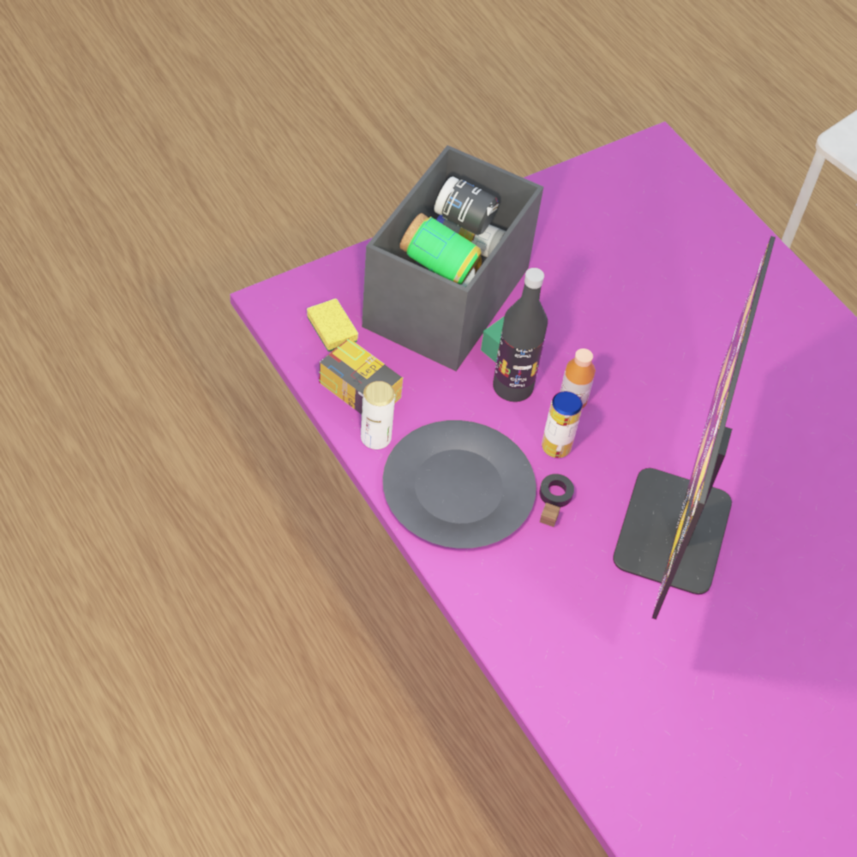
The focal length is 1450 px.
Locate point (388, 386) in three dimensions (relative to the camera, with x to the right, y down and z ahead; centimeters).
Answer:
(-6.7, -7.2, 244.7)

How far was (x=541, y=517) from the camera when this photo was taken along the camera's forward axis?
96.54 inches

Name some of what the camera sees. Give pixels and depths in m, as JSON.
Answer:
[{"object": "bottle", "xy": [579, 375], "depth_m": 2.538}, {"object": "monitor", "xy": [668, 490], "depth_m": 2.513}]

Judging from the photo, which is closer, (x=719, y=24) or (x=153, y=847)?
(x=153, y=847)

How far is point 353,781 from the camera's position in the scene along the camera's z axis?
3049 mm

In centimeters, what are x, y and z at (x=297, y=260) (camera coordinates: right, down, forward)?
(-35.2, -45.3, 389.6)

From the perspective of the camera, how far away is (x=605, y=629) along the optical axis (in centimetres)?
235.6

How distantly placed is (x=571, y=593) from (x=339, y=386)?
0.551m

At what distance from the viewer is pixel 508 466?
251.9cm

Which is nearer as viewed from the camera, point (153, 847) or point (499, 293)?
point (499, 293)

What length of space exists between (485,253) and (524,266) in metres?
0.119

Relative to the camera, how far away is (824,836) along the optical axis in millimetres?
2176

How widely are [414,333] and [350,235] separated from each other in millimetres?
1397

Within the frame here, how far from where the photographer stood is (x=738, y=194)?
4.166 m

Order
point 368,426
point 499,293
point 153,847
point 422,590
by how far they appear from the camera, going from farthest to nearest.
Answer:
1. point 422,590
2. point 153,847
3. point 499,293
4. point 368,426

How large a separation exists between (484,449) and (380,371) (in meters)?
0.230

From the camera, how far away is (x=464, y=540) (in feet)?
7.940

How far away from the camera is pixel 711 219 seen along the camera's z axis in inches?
115.02
